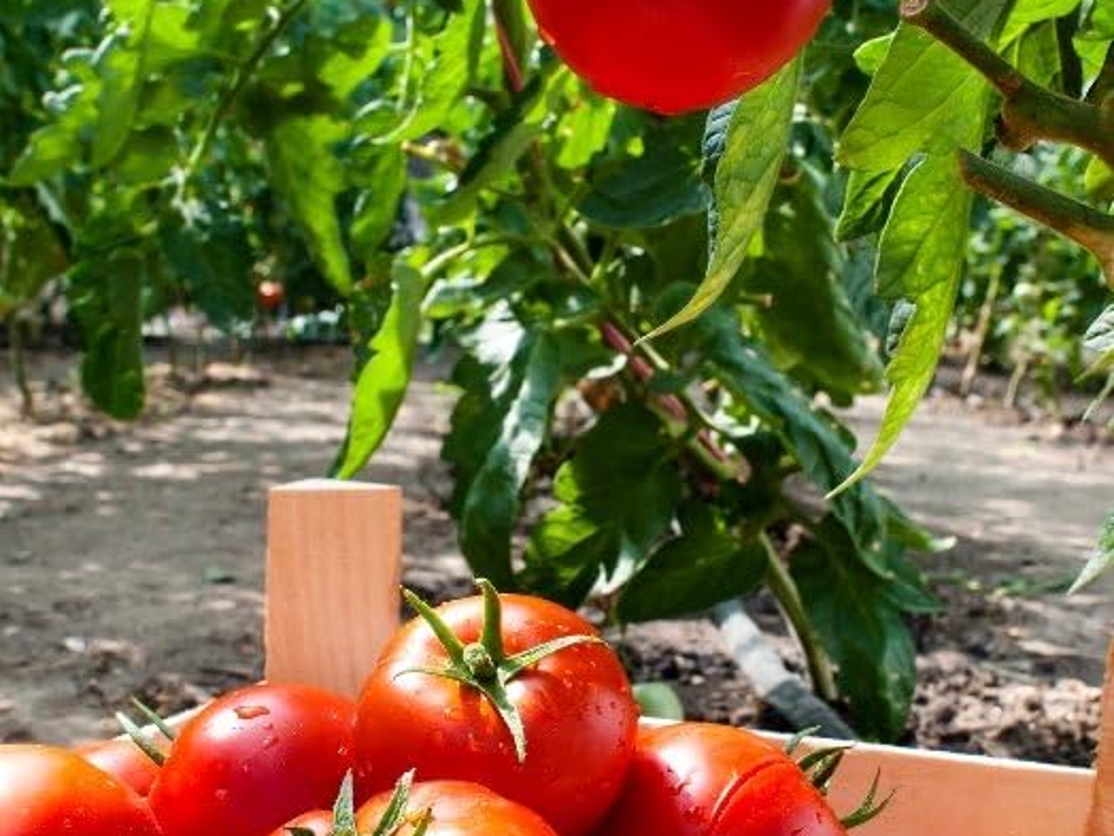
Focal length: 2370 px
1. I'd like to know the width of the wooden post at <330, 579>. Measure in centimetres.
4.1 centimeters.
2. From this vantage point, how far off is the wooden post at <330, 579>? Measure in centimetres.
74.8 centimeters.
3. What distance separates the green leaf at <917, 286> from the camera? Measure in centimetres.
52.0 centimeters.
